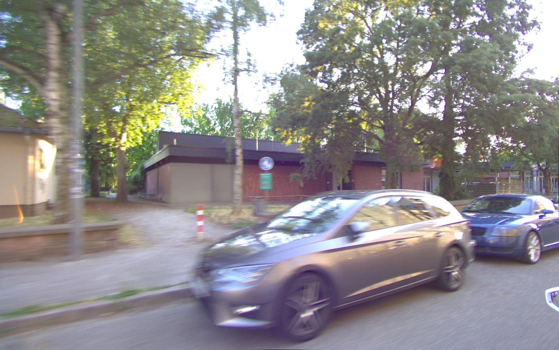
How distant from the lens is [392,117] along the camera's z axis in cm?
1299

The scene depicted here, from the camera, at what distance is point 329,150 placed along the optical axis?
649 inches

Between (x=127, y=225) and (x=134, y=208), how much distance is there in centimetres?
678

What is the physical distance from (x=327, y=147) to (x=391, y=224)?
13175mm

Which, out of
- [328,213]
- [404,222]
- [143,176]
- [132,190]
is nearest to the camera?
[404,222]

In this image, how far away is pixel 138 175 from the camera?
3383 cm

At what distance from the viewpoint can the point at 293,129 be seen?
58.8 feet

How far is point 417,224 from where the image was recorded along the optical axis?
12.8 feet

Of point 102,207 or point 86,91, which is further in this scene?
point 102,207

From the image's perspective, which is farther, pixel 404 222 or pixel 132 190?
pixel 132 190

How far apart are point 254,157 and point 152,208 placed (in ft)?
29.3

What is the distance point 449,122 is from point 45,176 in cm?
1863

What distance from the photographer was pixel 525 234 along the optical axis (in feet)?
18.5

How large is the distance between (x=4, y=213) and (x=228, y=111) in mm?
9271

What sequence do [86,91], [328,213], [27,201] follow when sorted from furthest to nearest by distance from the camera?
[27,201] > [86,91] > [328,213]

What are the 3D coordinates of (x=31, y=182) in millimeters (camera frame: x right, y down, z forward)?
(-9698, 199, 11124)

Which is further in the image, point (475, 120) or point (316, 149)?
point (316, 149)

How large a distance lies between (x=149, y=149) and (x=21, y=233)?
4477 centimetres

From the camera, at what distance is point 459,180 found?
19.7 meters

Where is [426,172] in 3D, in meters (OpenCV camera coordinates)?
(20.06, -0.66, 39.61)

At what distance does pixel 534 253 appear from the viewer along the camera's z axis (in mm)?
5786

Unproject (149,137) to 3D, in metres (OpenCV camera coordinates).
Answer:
(-21.46, -6.17, 46.63)

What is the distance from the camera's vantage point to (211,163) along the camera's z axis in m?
21.1
